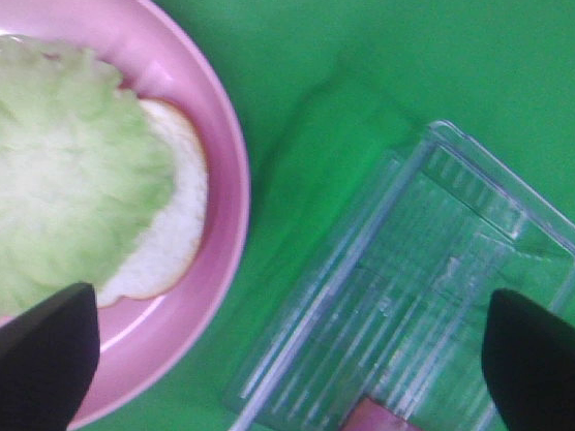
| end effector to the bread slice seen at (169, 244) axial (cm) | 11 |
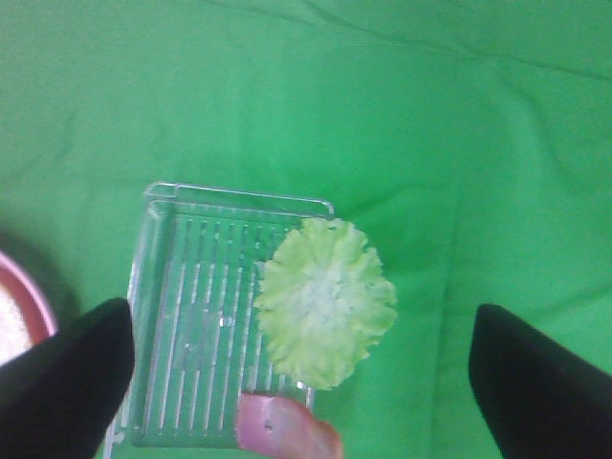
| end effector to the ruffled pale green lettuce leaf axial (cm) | 19 |
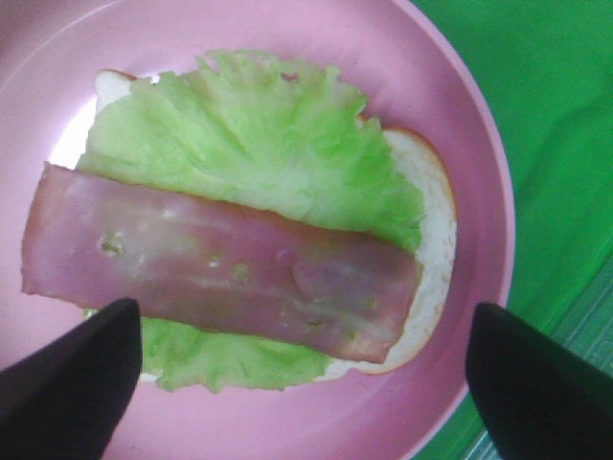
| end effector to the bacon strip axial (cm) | 4 |
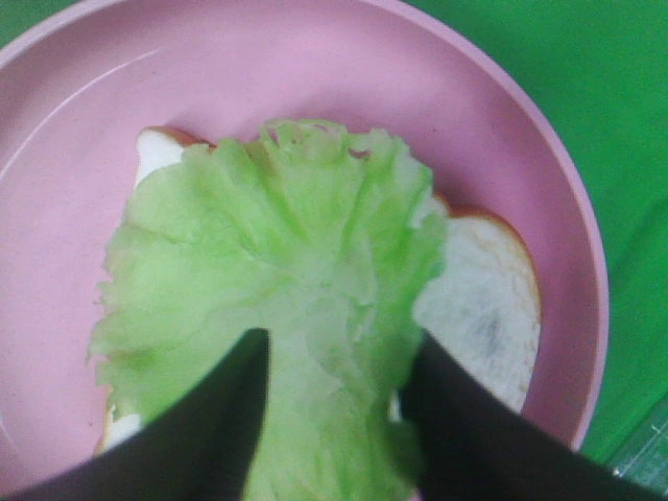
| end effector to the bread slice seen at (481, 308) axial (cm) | 4 |
